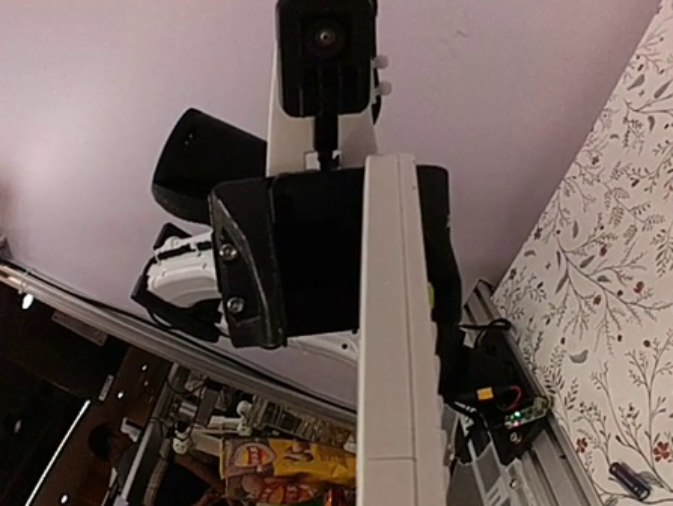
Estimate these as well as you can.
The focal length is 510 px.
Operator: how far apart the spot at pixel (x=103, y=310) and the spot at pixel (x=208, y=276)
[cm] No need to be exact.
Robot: 42
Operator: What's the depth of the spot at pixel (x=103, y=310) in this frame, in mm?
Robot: 755
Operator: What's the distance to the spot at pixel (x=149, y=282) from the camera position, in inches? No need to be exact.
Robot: 19
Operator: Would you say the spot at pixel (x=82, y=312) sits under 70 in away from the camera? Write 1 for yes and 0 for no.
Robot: 1
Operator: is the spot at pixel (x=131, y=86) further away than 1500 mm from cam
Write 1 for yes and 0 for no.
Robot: 0
